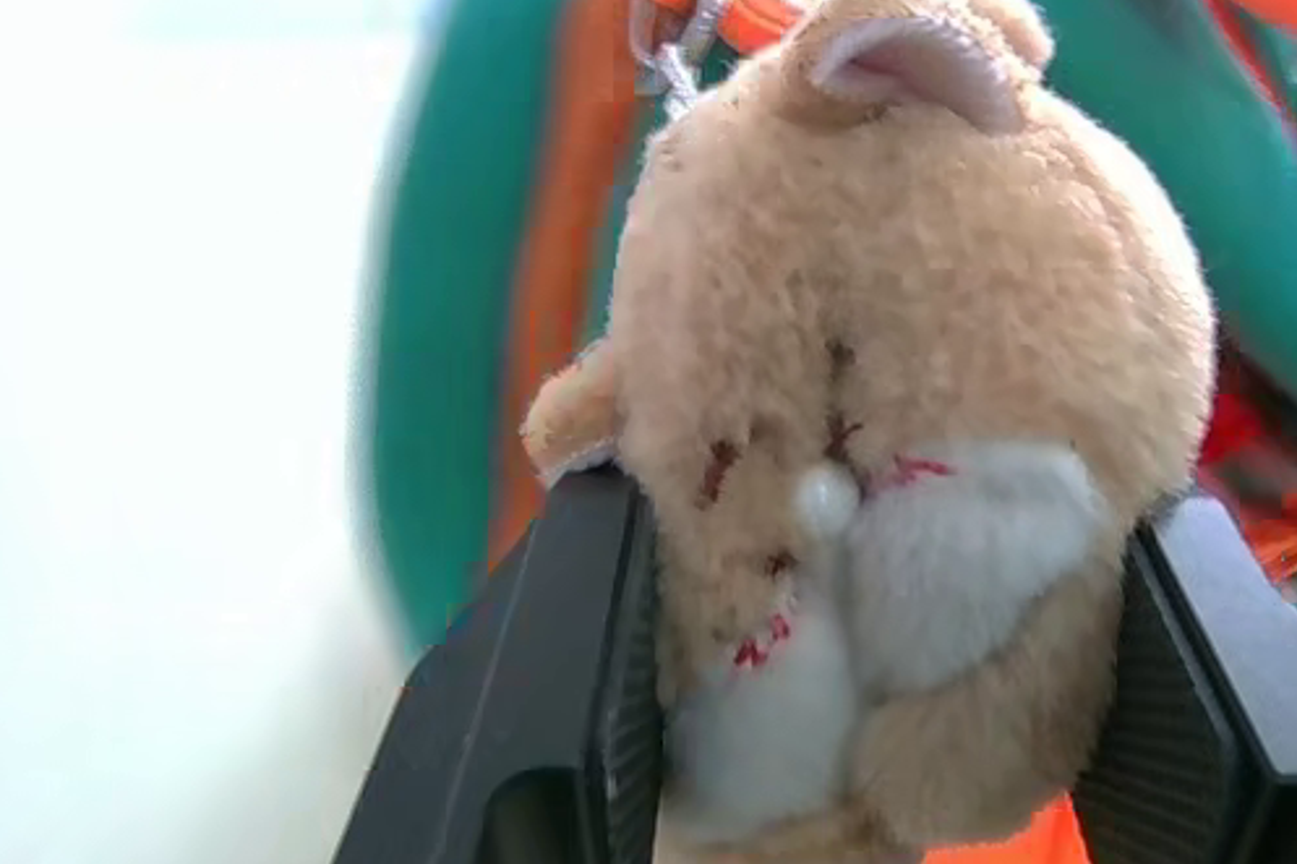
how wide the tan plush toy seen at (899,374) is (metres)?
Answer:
0.046
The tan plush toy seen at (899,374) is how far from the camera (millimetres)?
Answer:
79
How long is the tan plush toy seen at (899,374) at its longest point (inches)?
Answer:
2.6
